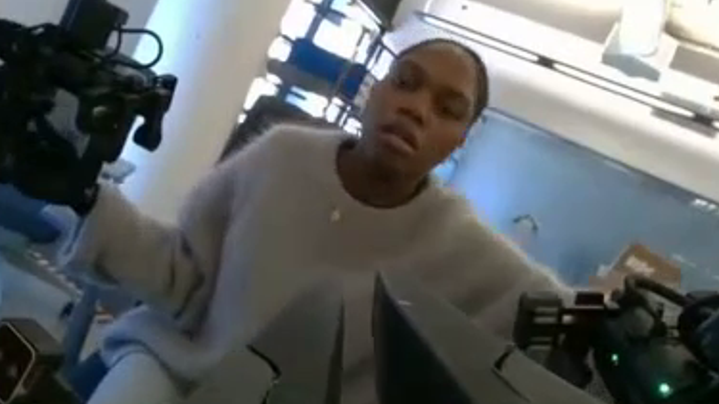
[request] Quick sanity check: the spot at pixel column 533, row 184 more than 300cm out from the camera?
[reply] yes
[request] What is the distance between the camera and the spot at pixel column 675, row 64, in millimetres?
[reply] 4223
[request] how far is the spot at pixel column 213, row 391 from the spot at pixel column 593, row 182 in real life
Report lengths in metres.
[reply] 4.88
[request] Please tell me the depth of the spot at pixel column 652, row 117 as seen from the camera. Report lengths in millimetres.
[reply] 4445
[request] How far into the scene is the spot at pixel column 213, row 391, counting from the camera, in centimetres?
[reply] 6
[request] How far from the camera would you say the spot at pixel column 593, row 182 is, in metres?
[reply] 4.64
